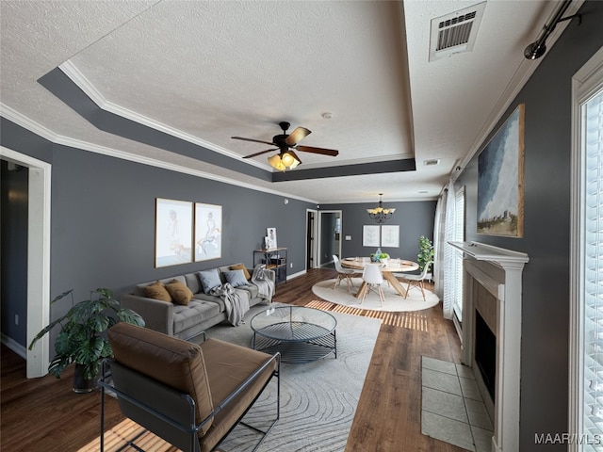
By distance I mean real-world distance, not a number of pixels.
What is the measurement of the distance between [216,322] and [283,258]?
10.5 feet

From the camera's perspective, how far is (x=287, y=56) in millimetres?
1673

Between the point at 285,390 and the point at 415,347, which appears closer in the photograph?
the point at 285,390

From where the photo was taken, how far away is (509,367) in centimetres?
149

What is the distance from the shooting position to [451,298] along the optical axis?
4078mm

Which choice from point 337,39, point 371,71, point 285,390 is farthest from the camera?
point 285,390

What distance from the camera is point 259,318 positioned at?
3.35 metres

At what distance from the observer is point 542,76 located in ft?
4.15

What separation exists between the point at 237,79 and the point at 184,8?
652 millimetres

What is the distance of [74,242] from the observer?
8.73 ft

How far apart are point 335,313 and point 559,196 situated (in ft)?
12.2

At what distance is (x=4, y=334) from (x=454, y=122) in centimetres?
554

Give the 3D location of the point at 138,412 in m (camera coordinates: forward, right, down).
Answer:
(1.42, -0.96, 1.10)

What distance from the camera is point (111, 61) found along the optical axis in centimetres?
172

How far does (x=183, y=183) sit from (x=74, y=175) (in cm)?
139

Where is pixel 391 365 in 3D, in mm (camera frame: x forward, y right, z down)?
(2707, 1010, 1571)

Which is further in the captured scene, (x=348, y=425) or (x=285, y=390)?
(x=285, y=390)

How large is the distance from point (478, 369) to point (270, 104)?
133 inches

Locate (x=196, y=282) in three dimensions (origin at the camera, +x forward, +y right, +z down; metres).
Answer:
(3.89, -1.70, 0.91)

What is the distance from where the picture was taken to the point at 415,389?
7.61 feet

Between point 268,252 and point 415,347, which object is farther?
point 268,252

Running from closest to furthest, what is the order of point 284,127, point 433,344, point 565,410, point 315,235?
point 565,410, point 284,127, point 433,344, point 315,235

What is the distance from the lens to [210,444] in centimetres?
130
